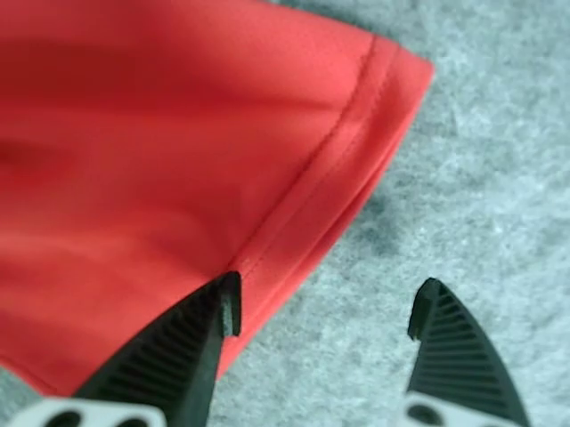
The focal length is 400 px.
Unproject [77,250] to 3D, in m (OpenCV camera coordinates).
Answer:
(-0.071, 0.012, 0.135)

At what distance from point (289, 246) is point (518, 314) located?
0.274 ft

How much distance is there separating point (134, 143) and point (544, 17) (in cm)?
13.1

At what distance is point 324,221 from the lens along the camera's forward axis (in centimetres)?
13.0

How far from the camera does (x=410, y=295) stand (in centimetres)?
14.0

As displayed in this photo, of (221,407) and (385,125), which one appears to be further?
(221,407)

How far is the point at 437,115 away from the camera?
126mm

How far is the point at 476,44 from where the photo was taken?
12.2 cm

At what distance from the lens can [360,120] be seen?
0.409ft

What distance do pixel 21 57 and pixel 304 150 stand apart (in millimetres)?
91

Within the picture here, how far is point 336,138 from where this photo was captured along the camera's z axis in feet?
0.413

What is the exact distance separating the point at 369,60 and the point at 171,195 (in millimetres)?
75

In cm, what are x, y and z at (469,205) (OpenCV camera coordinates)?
(5.9, -0.3, 13.2)

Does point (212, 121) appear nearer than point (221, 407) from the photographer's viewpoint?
Yes

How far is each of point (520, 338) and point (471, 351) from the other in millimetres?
70

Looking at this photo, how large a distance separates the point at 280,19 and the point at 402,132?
0.049 m

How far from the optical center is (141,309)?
0.442 feet

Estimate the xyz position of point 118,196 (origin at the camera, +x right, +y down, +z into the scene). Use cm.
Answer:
(-5.6, -0.6, 13.1)

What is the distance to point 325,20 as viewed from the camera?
0.118m

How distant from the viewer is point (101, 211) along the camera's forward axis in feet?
0.431
